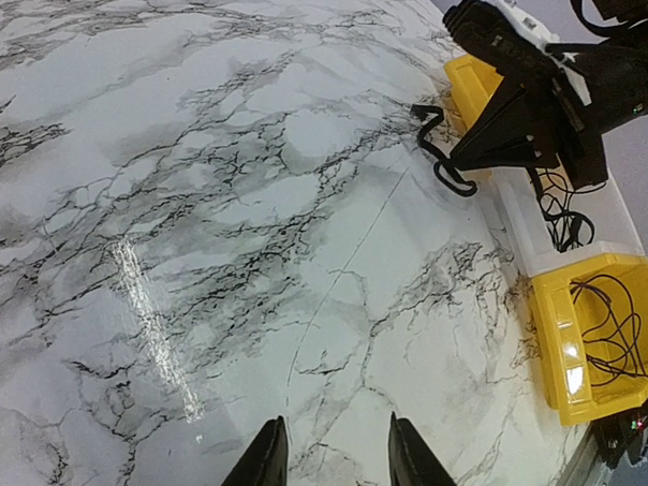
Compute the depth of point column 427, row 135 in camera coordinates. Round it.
The camera is 12 inches from point column 427, row 135.
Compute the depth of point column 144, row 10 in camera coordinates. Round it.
The camera is 9 inches from point column 144, row 10.
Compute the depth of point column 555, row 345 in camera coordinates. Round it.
The camera is 9 inches from point column 555, row 345.
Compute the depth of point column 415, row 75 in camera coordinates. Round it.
The camera is 14 inches from point column 415, row 75.
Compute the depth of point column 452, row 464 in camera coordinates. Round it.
The camera is 7 inches from point column 452, row 464.
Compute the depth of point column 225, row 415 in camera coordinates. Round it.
The camera is 6 inches from point column 225, row 415.
